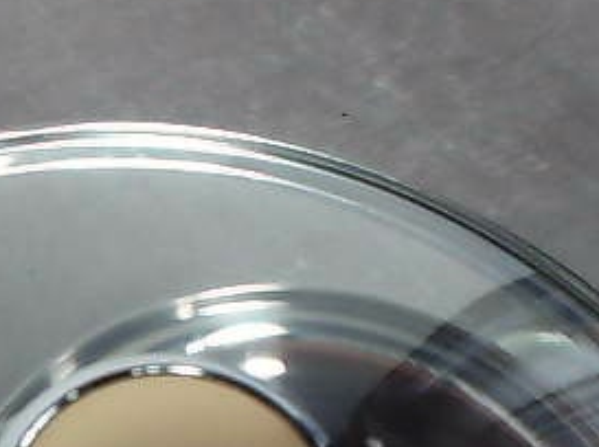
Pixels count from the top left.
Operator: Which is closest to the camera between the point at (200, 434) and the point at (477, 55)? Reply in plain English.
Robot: Depth-wise, of the point at (200, 434) and the point at (477, 55), the nearer is the point at (200, 434).
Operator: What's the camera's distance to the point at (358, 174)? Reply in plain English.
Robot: In this image, the depth of the point at (358, 174) is roughly 22.7 cm.
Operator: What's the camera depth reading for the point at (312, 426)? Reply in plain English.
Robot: The photo places the point at (312, 426) at a depth of 11.5 cm.
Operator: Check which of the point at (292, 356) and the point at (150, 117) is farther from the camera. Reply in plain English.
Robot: Between the point at (292, 356) and the point at (150, 117), the object deeper in the scene is the point at (150, 117).
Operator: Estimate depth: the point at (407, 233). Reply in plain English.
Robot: The distance from the camera to the point at (407, 233) comes out to 21.7 cm.
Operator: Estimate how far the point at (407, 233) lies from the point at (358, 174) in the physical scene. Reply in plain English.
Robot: The actual distance between the point at (358, 174) and the point at (407, 233) is close to 1.9 cm.
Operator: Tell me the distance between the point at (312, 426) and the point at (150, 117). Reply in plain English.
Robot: The direct distance between the point at (312, 426) and the point at (150, 117) works out to 55.8 cm.
